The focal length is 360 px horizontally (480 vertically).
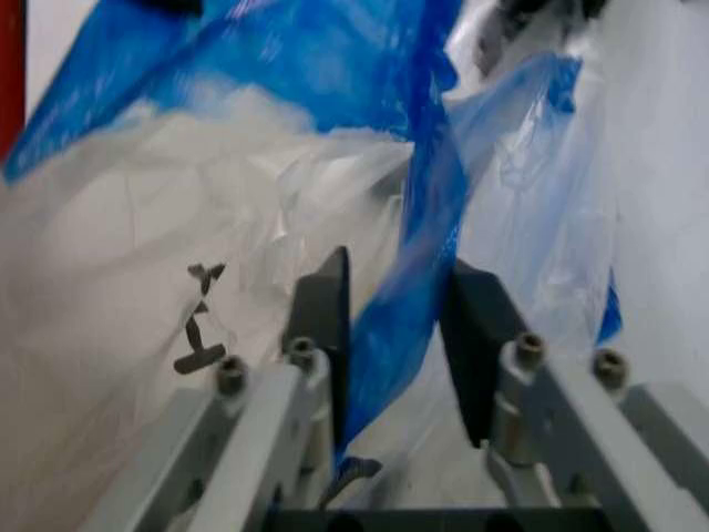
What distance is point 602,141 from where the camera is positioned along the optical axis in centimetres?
24.7

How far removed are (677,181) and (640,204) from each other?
2.1 cm

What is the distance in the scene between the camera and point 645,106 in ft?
0.778

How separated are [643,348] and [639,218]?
6.9 centimetres

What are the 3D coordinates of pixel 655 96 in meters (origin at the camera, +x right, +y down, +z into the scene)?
(0.202, -0.084, 0.234)

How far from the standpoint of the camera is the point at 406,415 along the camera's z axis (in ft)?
0.813

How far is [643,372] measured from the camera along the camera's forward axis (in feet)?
0.831

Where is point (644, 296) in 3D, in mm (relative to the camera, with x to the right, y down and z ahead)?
(206, 15, 249)

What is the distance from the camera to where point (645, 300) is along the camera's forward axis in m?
0.248

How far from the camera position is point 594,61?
0.803ft

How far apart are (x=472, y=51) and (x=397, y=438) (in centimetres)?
21.0

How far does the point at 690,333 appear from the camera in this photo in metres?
0.239

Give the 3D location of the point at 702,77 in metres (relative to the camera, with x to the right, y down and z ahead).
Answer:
(0.221, -0.089, 0.223)

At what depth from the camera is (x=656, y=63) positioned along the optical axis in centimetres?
23.2

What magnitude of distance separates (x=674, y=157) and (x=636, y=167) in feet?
0.065

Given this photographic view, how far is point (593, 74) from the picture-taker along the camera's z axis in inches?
9.62

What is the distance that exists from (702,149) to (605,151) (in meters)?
0.052
